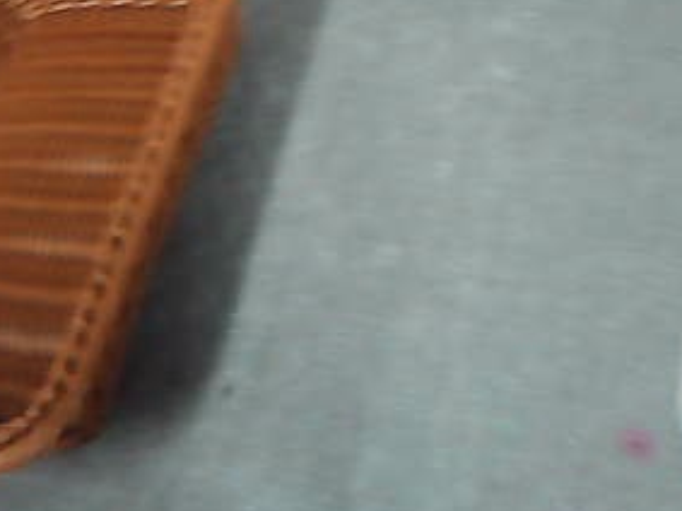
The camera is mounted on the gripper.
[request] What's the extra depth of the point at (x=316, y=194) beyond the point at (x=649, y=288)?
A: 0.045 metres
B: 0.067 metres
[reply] B
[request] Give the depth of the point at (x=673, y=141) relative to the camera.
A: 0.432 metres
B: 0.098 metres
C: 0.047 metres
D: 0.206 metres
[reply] A
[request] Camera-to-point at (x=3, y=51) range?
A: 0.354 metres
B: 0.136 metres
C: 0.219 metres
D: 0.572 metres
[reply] D
